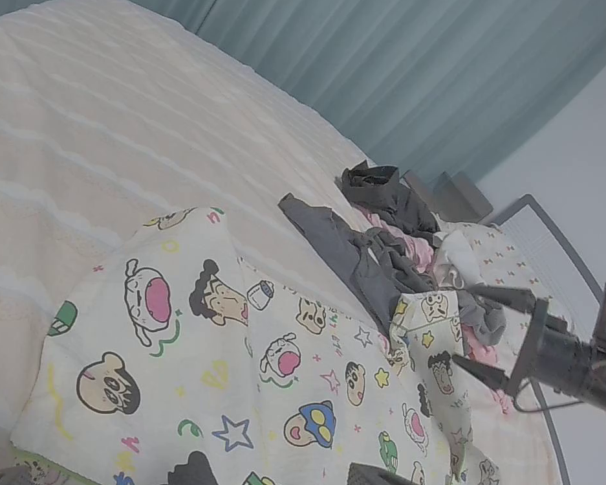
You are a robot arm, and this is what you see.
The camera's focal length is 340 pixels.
Which one is closer to the lens, the point at x=388, y=59 or the point at x=184, y=64, in this image?
The point at x=184, y=64
The point at x=290, y=340 and the point at x=126, y=111: which is further from the camera?
The point at x=126, y=111
What's the depth to the point at x=284, y=296?
Around 13.3 inches
Depth order question: does the point at x=440, y=156 come after the point at x=247, y=40 going away from the camera?
Yes
distance the point at x=284, y=296 and the point at x=290, y=340
Around 1.9 inches
How long would a straight line from the point at x=440, y=156 to the point at x=388, y=59 be?
Around 25.7 inches
